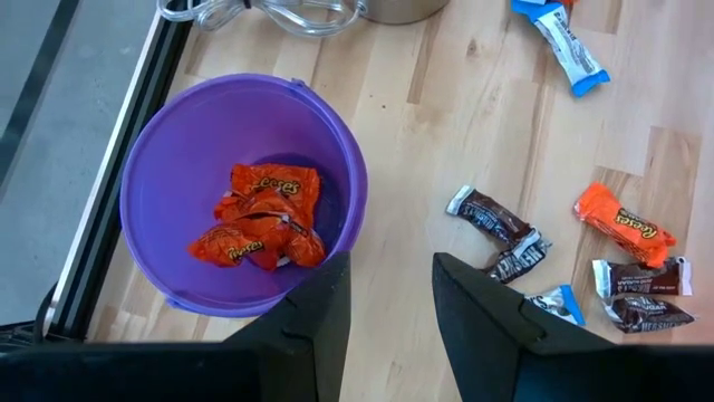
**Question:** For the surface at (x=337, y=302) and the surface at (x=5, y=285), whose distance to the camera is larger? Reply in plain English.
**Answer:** The surface at (x=5, y=285) is the farther one.

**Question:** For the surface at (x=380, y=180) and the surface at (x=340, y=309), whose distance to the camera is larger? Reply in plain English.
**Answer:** The surface at (x=380, y=180) is the farther one.

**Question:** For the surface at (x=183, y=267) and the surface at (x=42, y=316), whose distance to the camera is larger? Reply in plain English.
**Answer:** The surface at (x=42, y=316) is the farther one.

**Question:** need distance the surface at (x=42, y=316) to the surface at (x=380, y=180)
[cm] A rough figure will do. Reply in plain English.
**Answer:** ~32 centimeters

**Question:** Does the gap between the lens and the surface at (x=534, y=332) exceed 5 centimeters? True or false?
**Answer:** True

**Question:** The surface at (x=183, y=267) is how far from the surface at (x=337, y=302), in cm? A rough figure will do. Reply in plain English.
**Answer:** 20 centimeters or so.

